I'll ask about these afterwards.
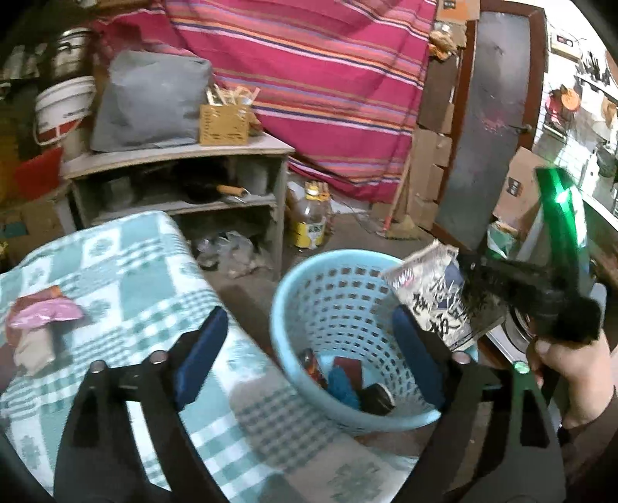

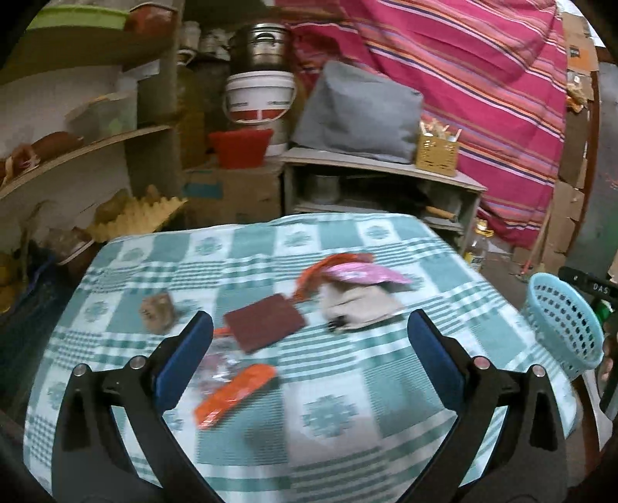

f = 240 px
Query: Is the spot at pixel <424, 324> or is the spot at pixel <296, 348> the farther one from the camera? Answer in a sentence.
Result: Depth comparison of the spot at pixel <424, 324> and the spot at pixel <296, 348>: the farther is the spot at pixel <296, 348>.
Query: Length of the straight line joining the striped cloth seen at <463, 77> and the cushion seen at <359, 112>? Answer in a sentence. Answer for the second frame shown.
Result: The cushion seen at <359, 112> lies at a distance from the striped cloth seen at <463, 77> of about 687 mm.
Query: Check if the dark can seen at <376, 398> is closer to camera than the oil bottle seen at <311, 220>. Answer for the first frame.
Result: Yes
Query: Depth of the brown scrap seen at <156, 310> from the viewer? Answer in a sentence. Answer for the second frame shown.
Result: The range from the camera to the brown scrap seen at <156, 310> is 225 mm.
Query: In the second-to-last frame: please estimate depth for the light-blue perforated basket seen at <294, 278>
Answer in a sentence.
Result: The distance between the lens and the light-blue perforated basket seen at <294, 278> is 272 mm.
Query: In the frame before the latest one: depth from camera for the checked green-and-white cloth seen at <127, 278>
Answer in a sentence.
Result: The checked green-and-white cloth seen at <127, 278> lies at roughly 252 mm from the camera.
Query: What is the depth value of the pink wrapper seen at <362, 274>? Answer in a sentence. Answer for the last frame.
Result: The pink wrapper seen at <362, 274> sits 279 mm from the camera.
